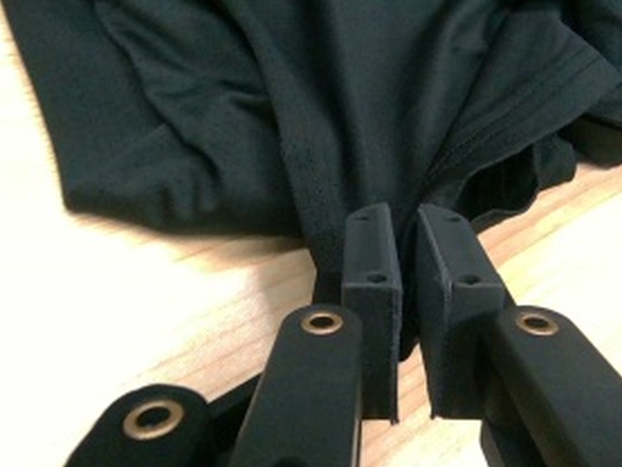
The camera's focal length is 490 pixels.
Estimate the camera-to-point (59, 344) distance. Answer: Depth: 0.117 metres.
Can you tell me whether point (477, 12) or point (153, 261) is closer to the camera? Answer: That's point (153, 261).
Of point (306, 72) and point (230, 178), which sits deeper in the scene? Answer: Point (306, 72) is the more distant one.
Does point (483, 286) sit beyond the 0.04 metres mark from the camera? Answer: Yep.
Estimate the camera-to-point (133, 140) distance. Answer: It's about 0.146 metres away.
